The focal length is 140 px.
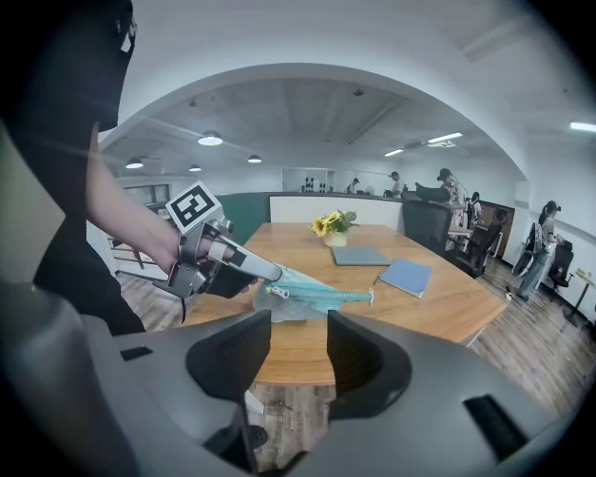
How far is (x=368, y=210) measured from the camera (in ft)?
3.52

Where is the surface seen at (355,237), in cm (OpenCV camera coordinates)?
(34.0, -0.9, 80.7)

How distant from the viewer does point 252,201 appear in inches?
41.44

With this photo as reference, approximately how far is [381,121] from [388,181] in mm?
2290

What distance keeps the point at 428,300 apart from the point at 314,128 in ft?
15.19

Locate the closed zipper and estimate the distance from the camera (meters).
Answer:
(323, 295), 0.203 meters

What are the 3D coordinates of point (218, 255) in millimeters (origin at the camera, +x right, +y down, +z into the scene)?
(-110, 23, 183)

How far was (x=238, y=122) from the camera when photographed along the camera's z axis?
293.7cm

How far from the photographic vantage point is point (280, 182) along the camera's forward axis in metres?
4.62

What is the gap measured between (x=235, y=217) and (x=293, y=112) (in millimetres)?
3366

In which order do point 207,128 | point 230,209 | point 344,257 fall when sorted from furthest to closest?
point 207,128 > point 230,209 > point 344,257

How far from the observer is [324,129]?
11.763ft

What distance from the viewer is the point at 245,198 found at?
1041 millimetres

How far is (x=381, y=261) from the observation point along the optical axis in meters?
0.51

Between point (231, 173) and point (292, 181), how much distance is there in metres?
2.11

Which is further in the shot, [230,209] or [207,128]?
[207,128]

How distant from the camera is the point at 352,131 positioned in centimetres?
357.0

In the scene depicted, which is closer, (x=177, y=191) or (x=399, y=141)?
(x=399, y=141)
